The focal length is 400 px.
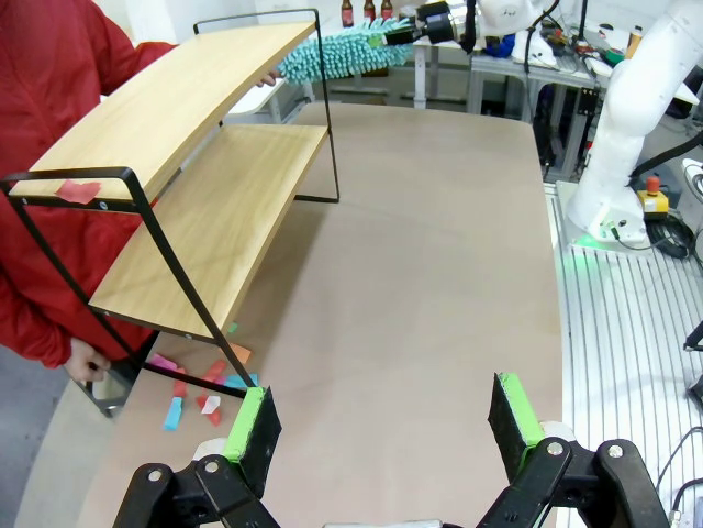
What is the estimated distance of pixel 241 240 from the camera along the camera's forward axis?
1.505 ft

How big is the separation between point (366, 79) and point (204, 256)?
319.6cm

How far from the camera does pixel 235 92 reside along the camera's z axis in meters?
0.333

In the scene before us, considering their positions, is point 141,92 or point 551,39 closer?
point 141,92

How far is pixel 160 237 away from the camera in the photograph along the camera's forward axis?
268 mm

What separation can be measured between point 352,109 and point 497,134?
1.231 ft

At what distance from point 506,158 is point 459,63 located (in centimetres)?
313.8

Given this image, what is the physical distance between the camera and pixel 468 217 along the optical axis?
694 millimetres

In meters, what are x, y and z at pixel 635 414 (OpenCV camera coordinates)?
(0.496, 0.255, 0.559)

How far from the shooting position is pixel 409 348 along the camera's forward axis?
1.760 feet

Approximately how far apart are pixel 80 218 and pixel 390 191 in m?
0.560

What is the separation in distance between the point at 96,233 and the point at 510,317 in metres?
0.673

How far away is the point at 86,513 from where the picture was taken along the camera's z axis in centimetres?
38.0

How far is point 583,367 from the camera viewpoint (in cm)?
63.6

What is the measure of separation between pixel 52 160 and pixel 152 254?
0.609ft

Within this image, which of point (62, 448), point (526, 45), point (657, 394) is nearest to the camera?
point (657, 394)

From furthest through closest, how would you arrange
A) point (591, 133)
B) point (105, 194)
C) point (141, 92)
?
point (591, 133) → point (141, 92) → point (105, 194)

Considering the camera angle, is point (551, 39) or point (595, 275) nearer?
point (595, 275)

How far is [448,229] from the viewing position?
0.678 metres

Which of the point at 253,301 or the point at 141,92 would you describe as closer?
the point at 141,92

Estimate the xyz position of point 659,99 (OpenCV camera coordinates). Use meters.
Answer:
(0.551, -0.313, 0.529)

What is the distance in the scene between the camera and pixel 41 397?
137.8 cm

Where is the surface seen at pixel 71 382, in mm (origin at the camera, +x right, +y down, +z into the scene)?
(-1298, 503, 1433)
